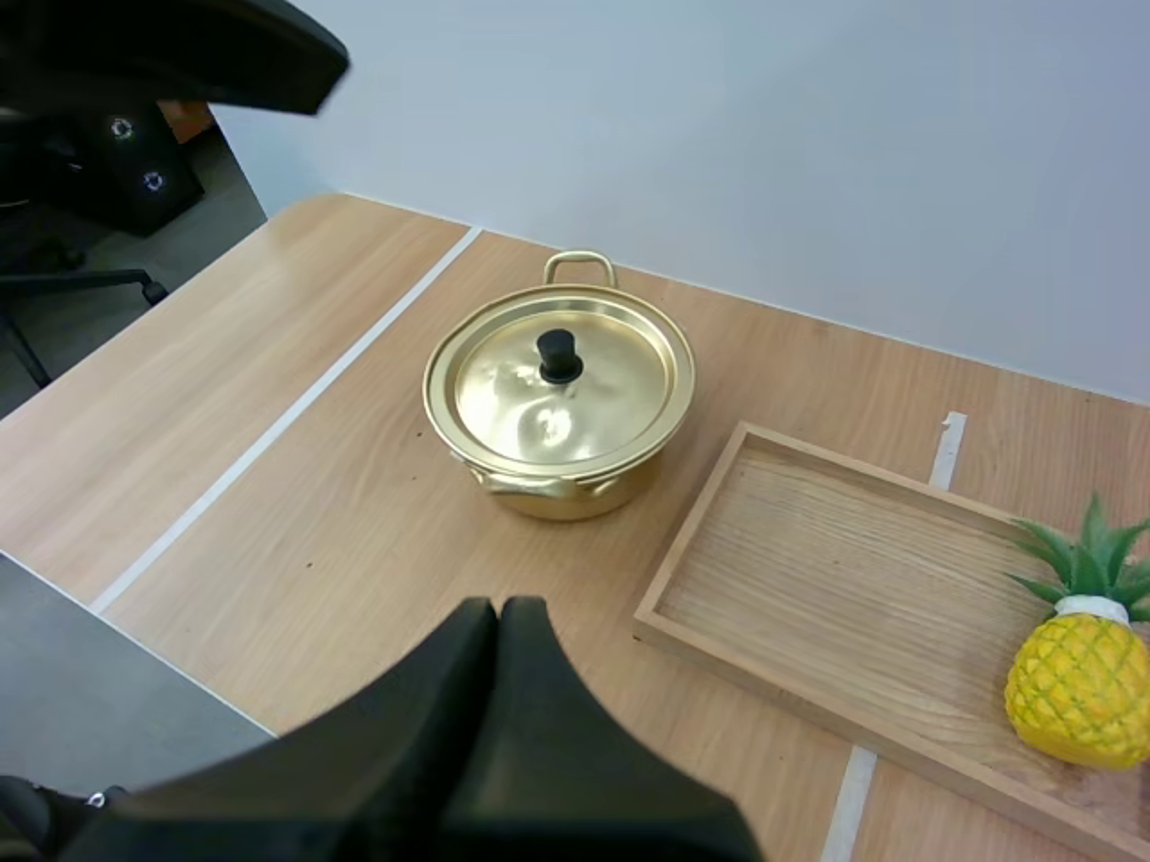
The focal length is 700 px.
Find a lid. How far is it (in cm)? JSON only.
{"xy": [561, 381], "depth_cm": 42.6}
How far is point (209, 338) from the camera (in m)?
0.61
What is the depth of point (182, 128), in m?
2.24
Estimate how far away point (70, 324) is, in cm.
182.2
